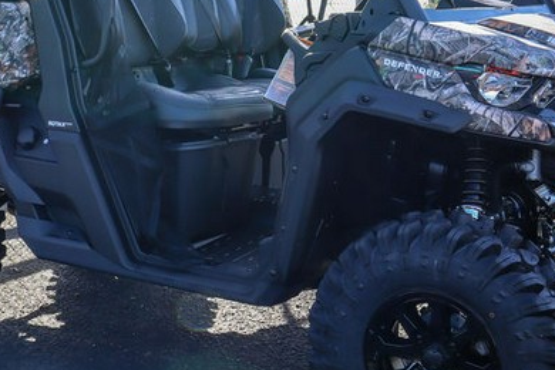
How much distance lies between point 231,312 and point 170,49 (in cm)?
125

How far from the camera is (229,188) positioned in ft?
13.8

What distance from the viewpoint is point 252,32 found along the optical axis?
4.90 metres

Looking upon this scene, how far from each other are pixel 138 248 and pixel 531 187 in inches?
56.2

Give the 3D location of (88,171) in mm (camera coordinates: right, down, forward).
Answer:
(-702, -49, 3875)

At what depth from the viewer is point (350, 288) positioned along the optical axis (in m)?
3.29

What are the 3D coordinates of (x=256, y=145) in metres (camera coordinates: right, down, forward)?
(-0.08, -0.16, 4.27)

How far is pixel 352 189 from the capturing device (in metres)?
3.72

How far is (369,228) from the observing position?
373cm

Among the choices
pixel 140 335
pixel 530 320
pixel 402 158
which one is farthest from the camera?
pixel 140 335

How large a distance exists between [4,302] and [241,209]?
1.32m

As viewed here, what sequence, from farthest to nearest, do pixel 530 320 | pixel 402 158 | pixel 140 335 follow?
pixel 140 335 → pixel 402 158 → pixel 530 320

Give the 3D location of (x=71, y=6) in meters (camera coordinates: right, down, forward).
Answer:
(-0.80, -0.69, 3.98)

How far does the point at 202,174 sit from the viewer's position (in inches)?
159

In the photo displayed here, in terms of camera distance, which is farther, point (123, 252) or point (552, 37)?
point (123, 252)

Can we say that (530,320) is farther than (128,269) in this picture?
No

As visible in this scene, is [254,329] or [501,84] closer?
[501,84]

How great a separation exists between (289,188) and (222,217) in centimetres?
81

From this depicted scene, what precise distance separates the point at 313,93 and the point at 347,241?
0.68m

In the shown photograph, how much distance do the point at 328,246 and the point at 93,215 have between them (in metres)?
0.89

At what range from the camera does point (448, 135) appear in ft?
11.1

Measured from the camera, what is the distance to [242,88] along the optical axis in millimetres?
4360

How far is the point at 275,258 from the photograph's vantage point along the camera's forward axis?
3.59 metres
